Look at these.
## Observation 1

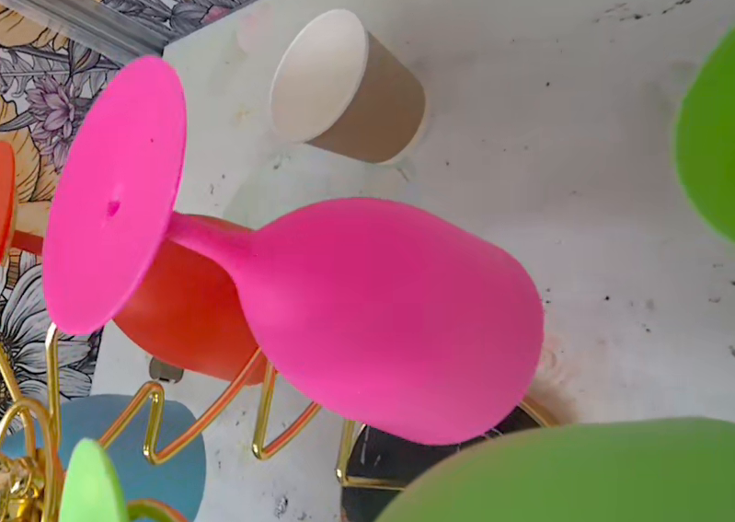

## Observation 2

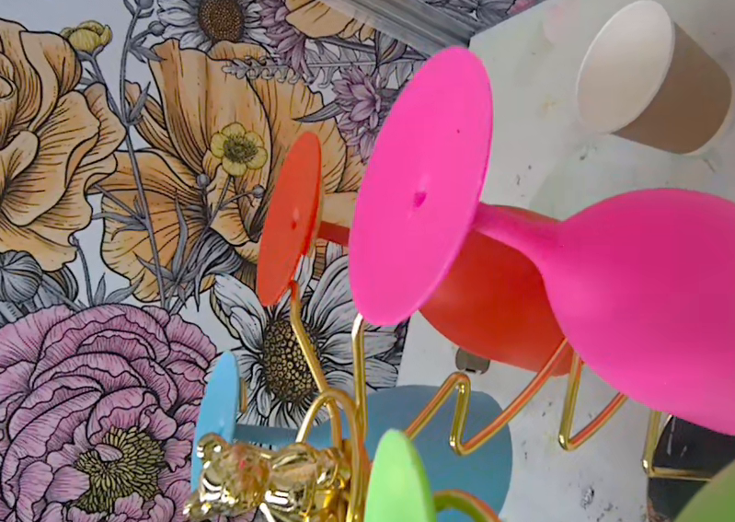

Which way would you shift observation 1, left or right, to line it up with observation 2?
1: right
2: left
1
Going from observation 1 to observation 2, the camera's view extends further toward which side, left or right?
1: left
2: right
1
